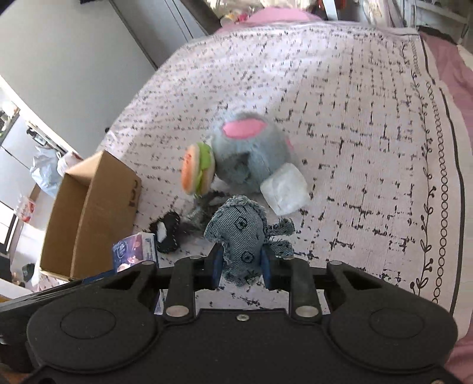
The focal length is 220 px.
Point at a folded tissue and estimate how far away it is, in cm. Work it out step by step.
Position in the image: (285, 188)
Endpoints: (266, 201), (305, 179)
Apparent span = √((305 - 266)² + (201 - 179)²) = 45 px
Actual span ≈ 4.4 cm
Distance from the camera = focal length · actual span / apparent span = 220 · 4.4 / 45 = 21.5 cm
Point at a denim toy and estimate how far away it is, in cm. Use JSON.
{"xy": [242, 239], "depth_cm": 13.0}
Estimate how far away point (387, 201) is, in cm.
20.4
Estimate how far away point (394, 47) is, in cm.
30.8
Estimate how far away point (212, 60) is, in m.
0.483
